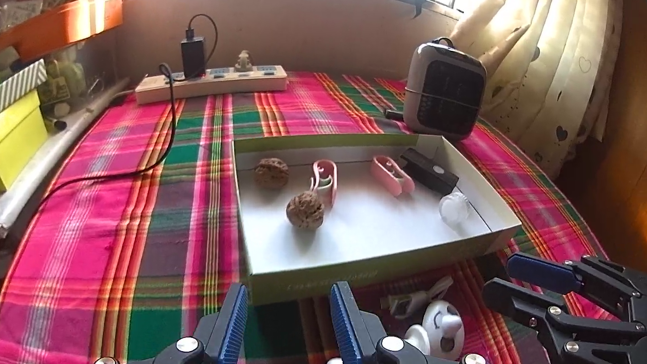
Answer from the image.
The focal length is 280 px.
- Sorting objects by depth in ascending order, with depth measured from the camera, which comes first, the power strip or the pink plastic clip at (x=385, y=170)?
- the pink plastic clip
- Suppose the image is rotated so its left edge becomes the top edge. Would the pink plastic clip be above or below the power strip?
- below
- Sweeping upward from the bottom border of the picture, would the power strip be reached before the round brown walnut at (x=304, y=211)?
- no
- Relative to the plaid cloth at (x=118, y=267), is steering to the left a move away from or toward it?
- toward
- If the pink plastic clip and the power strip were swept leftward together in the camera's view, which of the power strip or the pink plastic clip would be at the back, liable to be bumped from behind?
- the pink plastic clip
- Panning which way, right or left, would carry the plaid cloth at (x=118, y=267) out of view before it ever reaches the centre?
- right
